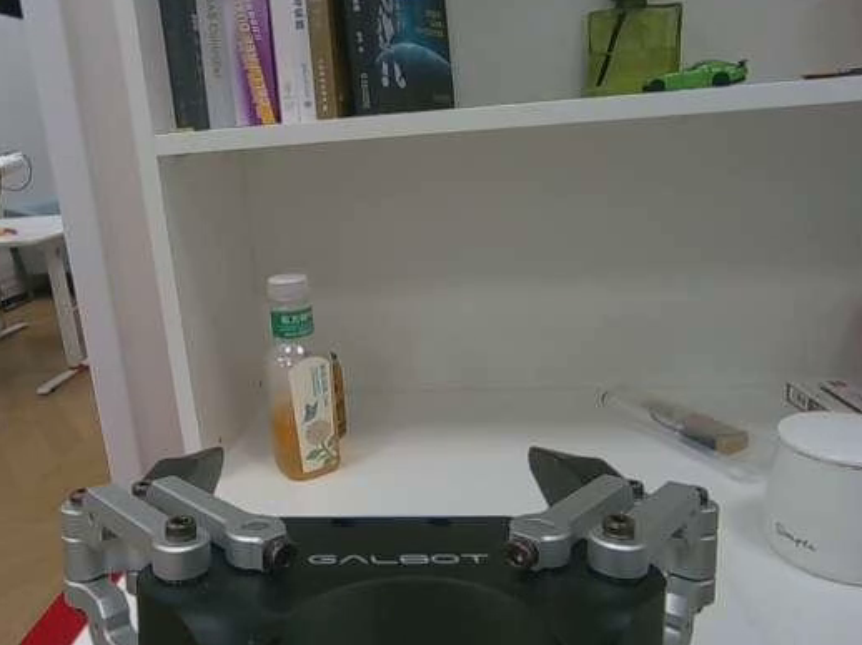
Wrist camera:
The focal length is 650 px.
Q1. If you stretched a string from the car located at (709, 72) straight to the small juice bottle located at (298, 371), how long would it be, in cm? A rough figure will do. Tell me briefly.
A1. Just about 43 cm.

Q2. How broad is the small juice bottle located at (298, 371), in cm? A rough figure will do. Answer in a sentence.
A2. It measures about 6 cm.

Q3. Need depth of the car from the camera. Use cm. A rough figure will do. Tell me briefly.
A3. 52 cm from the camera.

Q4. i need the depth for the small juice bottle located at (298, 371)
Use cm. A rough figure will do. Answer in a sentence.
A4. That's 61 cm.

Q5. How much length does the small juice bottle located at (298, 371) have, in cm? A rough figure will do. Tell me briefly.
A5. Approximately 20 cm.

